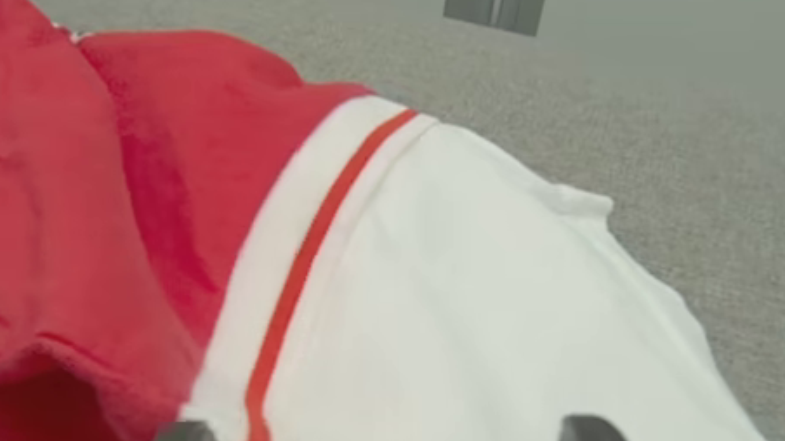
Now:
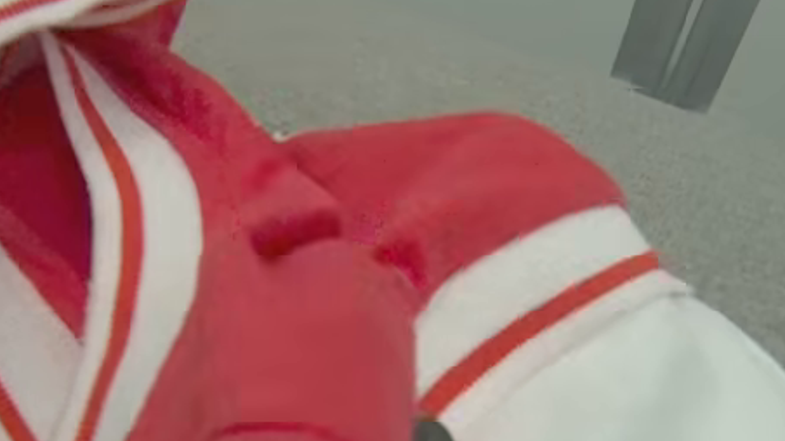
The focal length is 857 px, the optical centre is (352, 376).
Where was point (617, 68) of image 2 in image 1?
[447, 8]
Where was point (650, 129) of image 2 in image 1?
[440, 36]
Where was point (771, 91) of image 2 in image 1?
[585, 19]
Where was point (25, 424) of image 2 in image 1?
out of view
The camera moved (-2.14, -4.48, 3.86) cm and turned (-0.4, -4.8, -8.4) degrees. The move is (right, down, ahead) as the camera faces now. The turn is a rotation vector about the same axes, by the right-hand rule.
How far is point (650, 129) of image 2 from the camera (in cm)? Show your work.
In image 1: (440, 36)
Lens distortion: small
Corrected for the turn = (440, 36) rotated by (0.4, 4.8, 8.4) degrees = (564, 46)
Shift in x = 564 - 650 = -86 px
Pixels from centre = 564 - 352 = 212 px
Depth = (focal length * move right - pixels from centre * move ahead) / shift = (857 * (-2.14) - 212 * 3.86) / (-86) = (-1833.98 - 818.32) / (-86) = -2652.3 / (-86) = 30.8 cm
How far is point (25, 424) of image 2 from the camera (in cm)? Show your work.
In image 1: out of view, so can't triangulate
Estimated depth: about 13.6 cm
